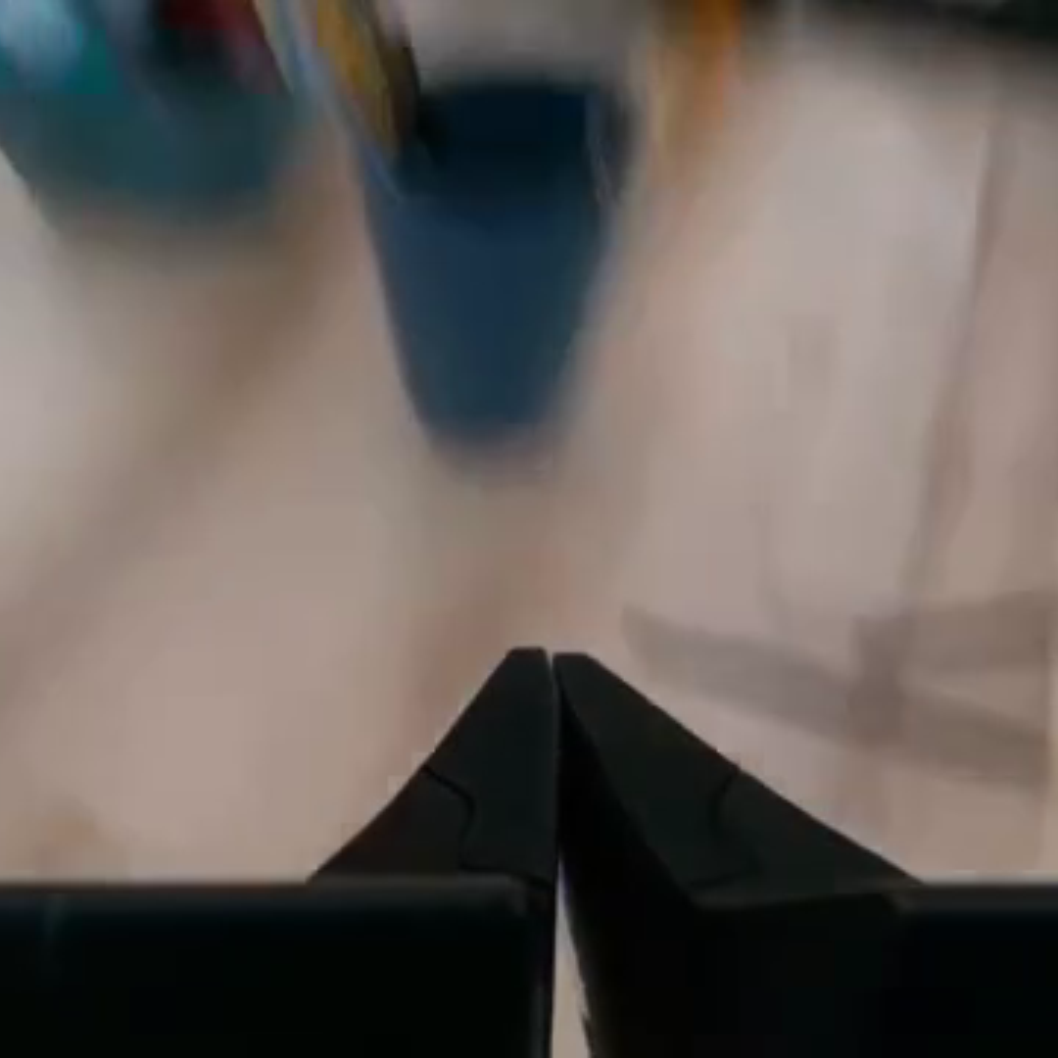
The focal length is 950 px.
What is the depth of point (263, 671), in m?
0.297
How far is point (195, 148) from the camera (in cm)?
36.9
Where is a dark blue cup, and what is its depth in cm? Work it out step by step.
Pixel: (480, 339)
Edge pixels: (496, 80), (496, 439)
Size in pixels = 439 - 80 = 359 px
Physical size ≈ 11.4 cm
Distance from the camera = focal length * physical size / size in pixels = 950 * 11.4 / 359 = 30.2 cm
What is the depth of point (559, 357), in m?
0.307
